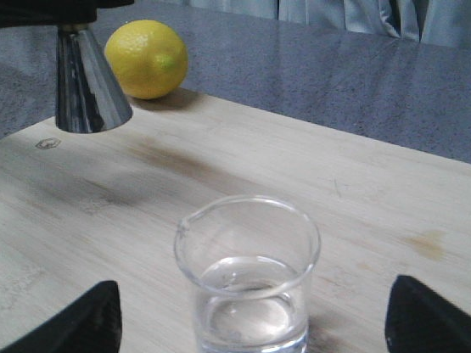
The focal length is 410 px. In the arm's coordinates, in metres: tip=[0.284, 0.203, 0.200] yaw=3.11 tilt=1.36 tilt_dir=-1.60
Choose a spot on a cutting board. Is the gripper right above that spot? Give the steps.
Cutting board: at (83, 208)
Going straight down, the gripper lands: below the image
Gap right in the image ≈ -0.106 m
Gap up in the image ≈ 0.127 m
Image right, in the arm's axes = (cos(yaw), sin(yaw)) = (cos(3.11), sin(3.11)) = (-1.000, 0.032)
Image up, in the arm's axes = (-sin(yaw), cos(yaw)) = (-0.032, -1.000)
Move = gap right × image right + gap up × image up = -0.106 × (-1.000, 0.032) + 0.127 × (-0.032, -1.000) = (0.102, -0.130) m
Target = tip + move = (0.284, 0.203) + (0.102, -0.130) = (0.386, 0.073) m
Length of the move = √(0.102² + (-0.130)²) = 0.165 m
Lined up (within 0.02 m)? 0.165 ≥ 0.02, so no
